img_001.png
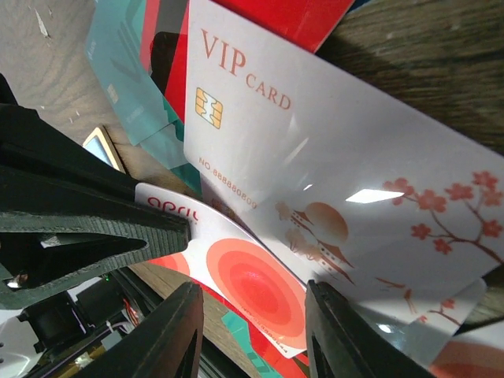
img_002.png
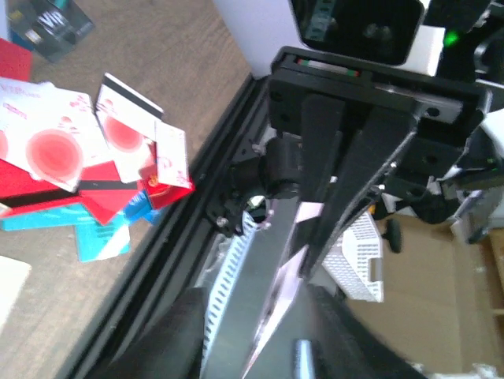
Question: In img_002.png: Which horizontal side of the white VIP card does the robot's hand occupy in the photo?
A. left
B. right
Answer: B. right

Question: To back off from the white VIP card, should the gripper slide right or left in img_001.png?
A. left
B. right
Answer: A. left

